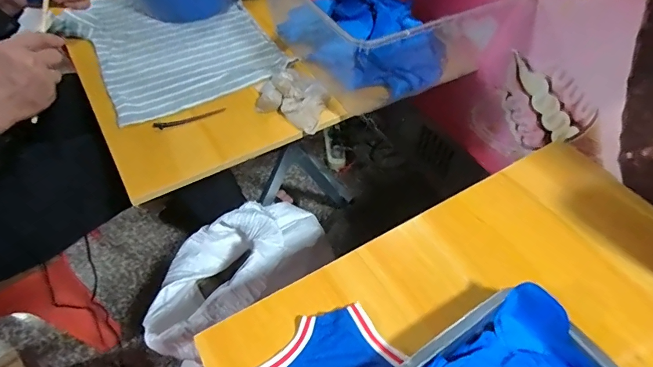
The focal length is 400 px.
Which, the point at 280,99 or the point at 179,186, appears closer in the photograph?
the point at 179,186

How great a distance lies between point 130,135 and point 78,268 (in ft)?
2.533

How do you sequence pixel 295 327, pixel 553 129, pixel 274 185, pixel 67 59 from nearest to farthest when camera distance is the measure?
pixel 295 327 < pixel 67 59 < pixel 553 129 < pixel 274 185

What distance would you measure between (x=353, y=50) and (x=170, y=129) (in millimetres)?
317

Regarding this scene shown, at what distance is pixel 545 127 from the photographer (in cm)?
68.1

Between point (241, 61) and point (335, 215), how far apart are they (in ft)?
2.077

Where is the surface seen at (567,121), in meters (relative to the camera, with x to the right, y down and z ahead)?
(0.388, -0.100, 0.652)

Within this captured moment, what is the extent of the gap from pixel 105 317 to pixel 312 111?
62.1 cm

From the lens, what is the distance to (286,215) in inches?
35.35

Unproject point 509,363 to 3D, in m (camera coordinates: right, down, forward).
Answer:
(0.181, 0.178, 0.399)

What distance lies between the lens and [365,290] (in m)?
0.467

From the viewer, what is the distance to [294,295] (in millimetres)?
466

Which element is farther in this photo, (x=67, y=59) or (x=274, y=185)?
(x=274, y=185)

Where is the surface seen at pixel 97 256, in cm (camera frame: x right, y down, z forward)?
(-63.9, 20.5, 111.6)

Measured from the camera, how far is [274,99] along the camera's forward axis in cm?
60.3

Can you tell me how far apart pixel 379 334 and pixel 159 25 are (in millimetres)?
699

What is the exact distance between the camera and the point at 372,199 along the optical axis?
1213 mm

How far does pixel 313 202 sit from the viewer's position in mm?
1208

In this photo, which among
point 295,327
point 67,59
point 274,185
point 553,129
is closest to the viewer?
point 295,327

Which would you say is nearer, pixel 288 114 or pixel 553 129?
pixel 288 114

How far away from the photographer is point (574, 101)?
63.0 cm

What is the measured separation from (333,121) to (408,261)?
251 millimetres

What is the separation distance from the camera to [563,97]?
63.8 centimetres
